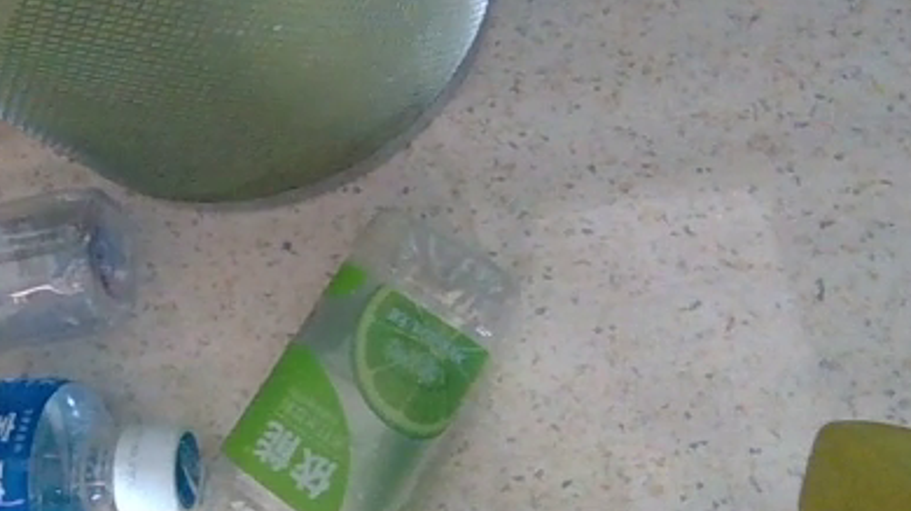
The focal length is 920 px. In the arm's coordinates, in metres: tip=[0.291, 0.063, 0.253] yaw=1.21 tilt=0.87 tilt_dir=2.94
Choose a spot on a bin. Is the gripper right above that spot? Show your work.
Bin: pixel (286, 29)
Spot straight below the gripper: (477, 498)
Gap right in the picture ≈ -0.031 m
Gap up in the picture ≈ 0.105 m
Picture right, in the arm's axes = (cos(yaw), sin(yaw)) = (cos(1.21), sin(1.21)) = (0.353, 0.936)
Picture up, in the arm's axes = (-sin(yaw), cos(yaw)) = (-0.936, 0.353)
Move = gap right × picture right + gap up × picture up = -0.031 × (0.353, 0.936) + 0.105 × (-0.936, 0.353) = (-0.109, 0.008) m
New position = tip + move = (0.291, 0.063) + (-0.109, 0.008) = (0.182, 0.071) m
Length of the move = √((-0.109)² + 0.008²) = 0.109 m
Lined up (within 0.02 m)? 0.109 ≥ 0.02, so no
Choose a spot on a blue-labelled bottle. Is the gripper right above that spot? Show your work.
Blue-labelled bottle: pixel (15, 474)
Spot straight below the gripper: (477, 498)
Gap right in the picture ≈ -0.139 m
Gap up in the picture ≈ 0.008 m
Picture right, in the arm's axes = (cos(yaw), sin(yaw)) = (cos(1.21), sin(1.21)) = (0.353, 0.936)
Picture up, in the arm's axes = (-sin(yaw), cos(yaw)) = (-0.936, 0.353)
Move = gap right × picture right + gap up × picture up = -0.139 × (0.353, 0.936) + 0.008 × (-0.936, 0.353) = (-0.057, -0.127) m
New position = tip + move = (0.291, 0.063) + (-0.057, -0.127) = (0.234, -0.064) m
Length of the move = √((-0.057)² + (-0.127)²) = 0.139 m
Lined up (within 0.02 m)? 0.139 ≥ 0.02, so no
